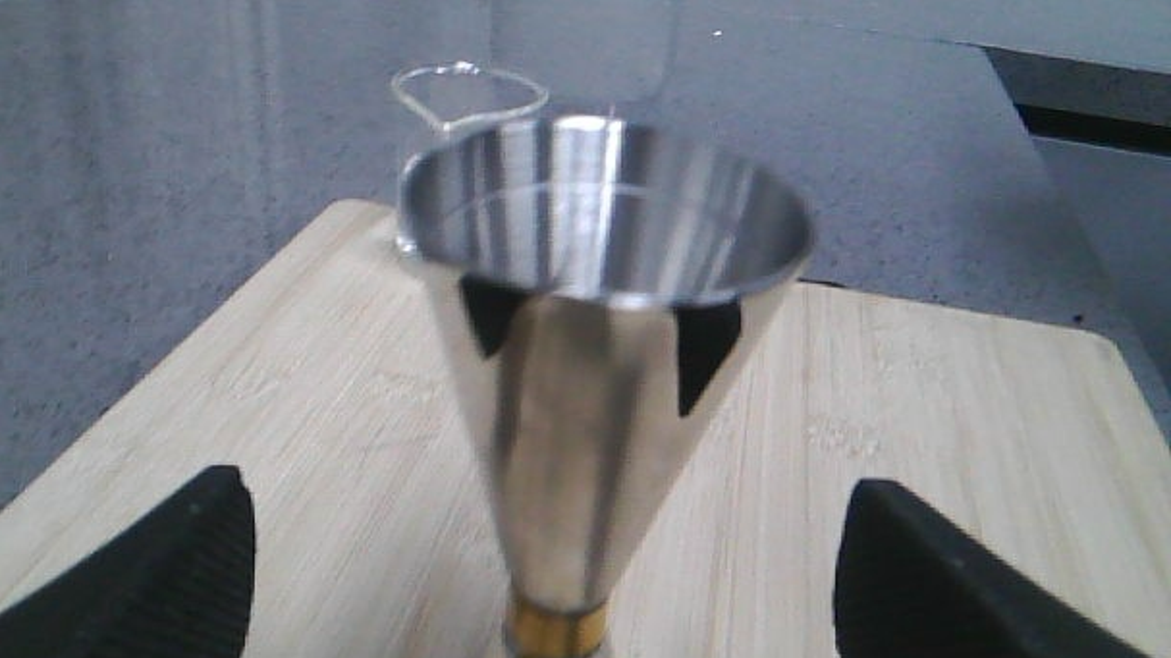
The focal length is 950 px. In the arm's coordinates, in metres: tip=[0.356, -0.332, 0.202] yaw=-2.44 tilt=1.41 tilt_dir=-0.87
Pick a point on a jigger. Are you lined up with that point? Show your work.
Jigger: pixel (606, 259)
Spot straight below the gripper: (551, 538)
Offset right in the image ~ 0.006 m
Offset up in the image ~ 0.027 m
Image right, in the arm's axes = (cos(yaw), sin(yaw)) = (cos(-2.44), sin(-2.44)) = (-0.764, -0.645)
Image up, in the arm's axes = (-sin(yaw), cos(yaw)) = (0.645, -0.764)
Move = offset right * image right + offset up * image up = 0.006 * (-0.764, -0.645) + 0.027 * (0.645, -0.764) = (0.013, -0.024) m
New position = tip + move = (0.356, -0.332) + (0.013, -0.024) = (0.369, -0.356) m
Distance to move = sqrt(0.013**2 + (-0.024)**2) = 0.027 m
Lined up (within 0.02 m)? 0.027 >= 0.02, so no
